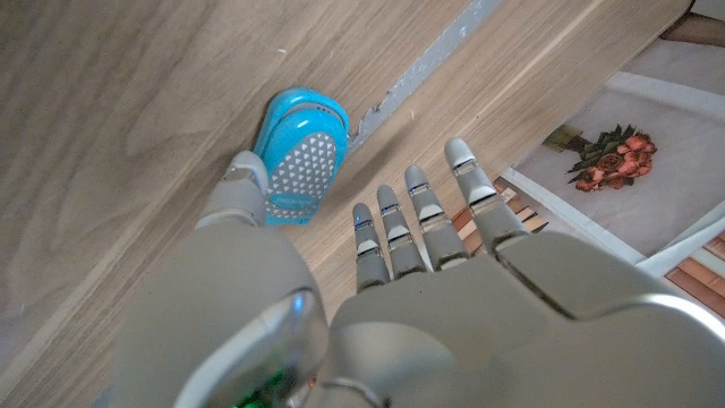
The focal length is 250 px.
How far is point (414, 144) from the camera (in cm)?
23.9
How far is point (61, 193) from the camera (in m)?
0.12
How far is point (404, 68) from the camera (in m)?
0.18
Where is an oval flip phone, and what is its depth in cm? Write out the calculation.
Position in the image: (297, 158)
Endpoints: (255, 145), (337, 173)
Apparent size = √((337 - 255)² + (173 - 145)²) = 87 px
True size ≈ 5.1 cm
Distance = focal length × true size / apparent size = 250 × 5.1 / 87 = 14.7 cm
